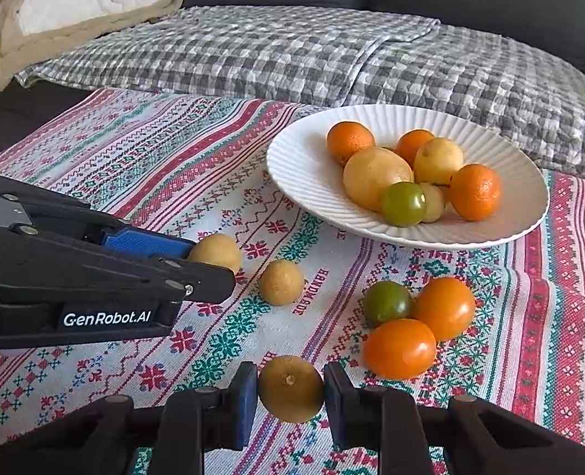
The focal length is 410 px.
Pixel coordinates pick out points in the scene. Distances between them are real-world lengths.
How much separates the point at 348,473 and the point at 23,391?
173 millimetres

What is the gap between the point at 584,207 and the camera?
0.290 m

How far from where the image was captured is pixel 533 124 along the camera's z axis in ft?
1.160

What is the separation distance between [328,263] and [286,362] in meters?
0.133

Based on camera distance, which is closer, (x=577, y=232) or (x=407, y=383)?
(x=407, y=383)

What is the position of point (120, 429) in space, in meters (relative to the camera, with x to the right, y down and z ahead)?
(-0.035, 0.038, 0.072)

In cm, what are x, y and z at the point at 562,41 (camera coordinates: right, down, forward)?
(54.1, -41.4, 62.9)

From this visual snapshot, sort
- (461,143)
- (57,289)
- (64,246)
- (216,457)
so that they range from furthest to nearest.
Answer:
(461,143), (216,457), (64,246), (57,289)

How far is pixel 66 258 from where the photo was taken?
106mm

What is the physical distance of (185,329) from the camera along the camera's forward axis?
0.220m

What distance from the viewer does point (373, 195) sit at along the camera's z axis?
0.898 ft

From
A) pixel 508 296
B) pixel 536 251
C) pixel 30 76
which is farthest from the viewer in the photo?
pixel 30 76

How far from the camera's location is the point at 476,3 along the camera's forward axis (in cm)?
69.6

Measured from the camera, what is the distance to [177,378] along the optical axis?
0.196 m

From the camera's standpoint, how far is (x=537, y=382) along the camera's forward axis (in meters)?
0.181

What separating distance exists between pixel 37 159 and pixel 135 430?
45.0 centimetres

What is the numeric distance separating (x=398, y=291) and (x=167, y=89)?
1.518 feet

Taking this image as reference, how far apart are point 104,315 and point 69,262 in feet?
0.061

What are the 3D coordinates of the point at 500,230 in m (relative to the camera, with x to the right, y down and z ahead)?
(0.129, -0.006, 0.231)

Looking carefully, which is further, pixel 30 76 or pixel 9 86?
pixel 9 86

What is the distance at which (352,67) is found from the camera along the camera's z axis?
44.4 centimetres

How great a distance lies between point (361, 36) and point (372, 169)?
31.3 cm

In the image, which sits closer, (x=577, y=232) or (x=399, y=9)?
(x=577, y=232)
